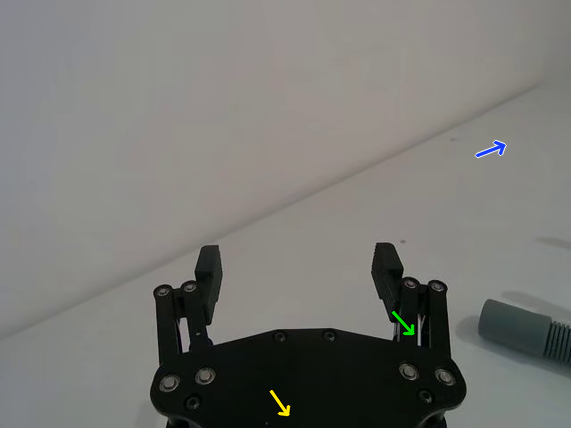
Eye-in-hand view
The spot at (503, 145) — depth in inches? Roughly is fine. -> 19 inches
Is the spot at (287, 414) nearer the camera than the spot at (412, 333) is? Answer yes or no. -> Yes
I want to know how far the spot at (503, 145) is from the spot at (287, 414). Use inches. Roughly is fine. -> 21 inches
